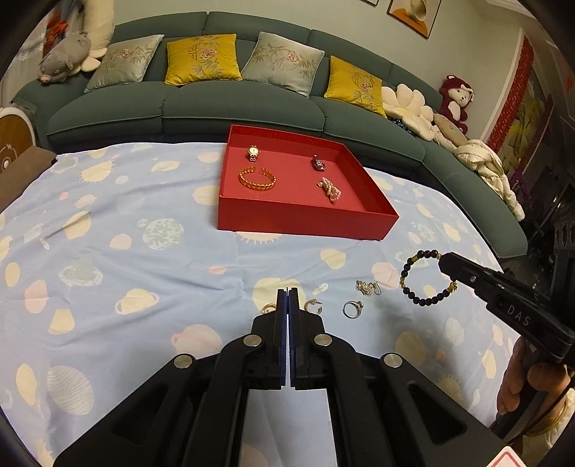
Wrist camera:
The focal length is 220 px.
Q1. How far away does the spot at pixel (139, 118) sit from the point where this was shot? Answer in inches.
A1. 25.4

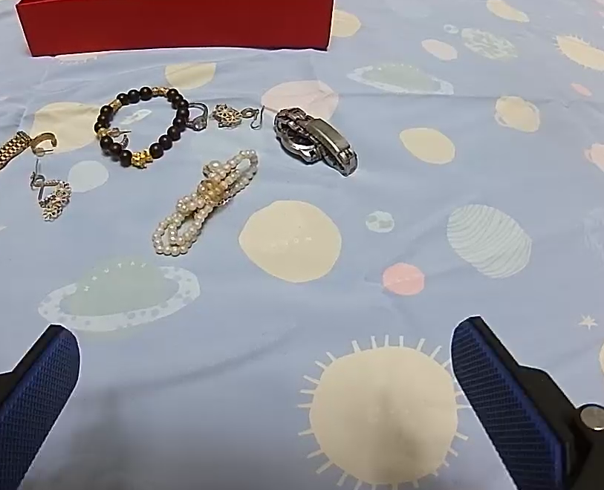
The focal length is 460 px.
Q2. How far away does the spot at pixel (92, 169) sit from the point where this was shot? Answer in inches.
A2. 9.2

